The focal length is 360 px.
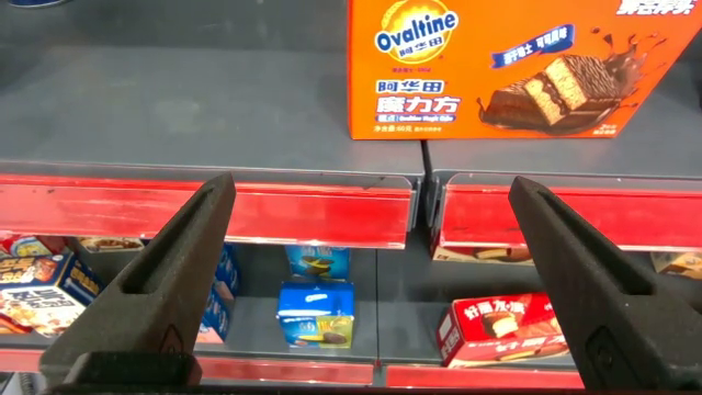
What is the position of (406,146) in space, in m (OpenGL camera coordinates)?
(0.037, 0.033, -0.228)

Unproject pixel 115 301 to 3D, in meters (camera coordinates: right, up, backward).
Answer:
(-0.047, -0.021, -0.072)

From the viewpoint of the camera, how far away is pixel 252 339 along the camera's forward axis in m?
0.553

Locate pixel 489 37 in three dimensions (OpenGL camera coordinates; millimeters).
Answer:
(71, 81, -178)

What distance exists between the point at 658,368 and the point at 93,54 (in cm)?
38.4

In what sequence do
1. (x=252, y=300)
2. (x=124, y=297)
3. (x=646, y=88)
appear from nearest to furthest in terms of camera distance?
(x=124, y=297)
(x=646, y=88)
(x=252, y=300)

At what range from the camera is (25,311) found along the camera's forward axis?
487 millimetres

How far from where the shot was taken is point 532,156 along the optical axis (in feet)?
0.728

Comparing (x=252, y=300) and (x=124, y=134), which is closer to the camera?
(x=124, y=134)

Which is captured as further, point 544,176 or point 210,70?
point 210,70

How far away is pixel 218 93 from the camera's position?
0.857 feet

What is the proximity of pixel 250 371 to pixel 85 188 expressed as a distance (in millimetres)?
431

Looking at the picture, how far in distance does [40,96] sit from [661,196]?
0.419 m

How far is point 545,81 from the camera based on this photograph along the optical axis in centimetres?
19.7

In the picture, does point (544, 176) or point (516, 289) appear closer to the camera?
point (544, 176)

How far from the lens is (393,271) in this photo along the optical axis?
0.626m

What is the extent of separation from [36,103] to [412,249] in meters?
0.546

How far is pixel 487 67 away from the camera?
19.1cm

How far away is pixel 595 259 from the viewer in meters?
0.087

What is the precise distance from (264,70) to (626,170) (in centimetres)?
25.7

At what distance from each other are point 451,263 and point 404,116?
1.549ft

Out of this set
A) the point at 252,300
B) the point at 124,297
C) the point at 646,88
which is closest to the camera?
the point at 124,297

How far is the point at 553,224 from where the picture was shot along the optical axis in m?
0.097
